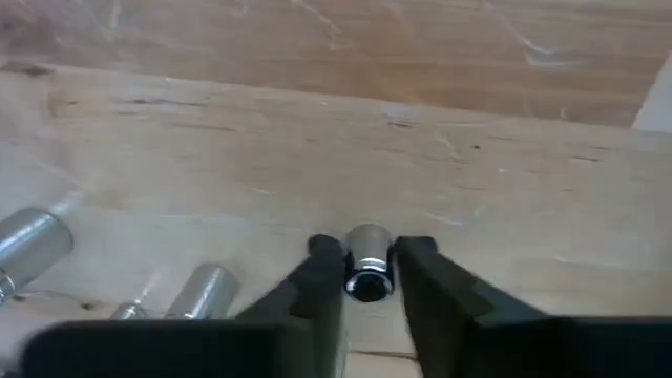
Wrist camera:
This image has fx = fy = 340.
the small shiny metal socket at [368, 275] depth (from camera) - 9.3 centimeters
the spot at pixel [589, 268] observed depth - 10.6 centimeters
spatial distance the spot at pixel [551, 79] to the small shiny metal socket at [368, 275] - 6.7 centimeters
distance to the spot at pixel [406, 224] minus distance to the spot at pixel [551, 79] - 2.1 centimeters
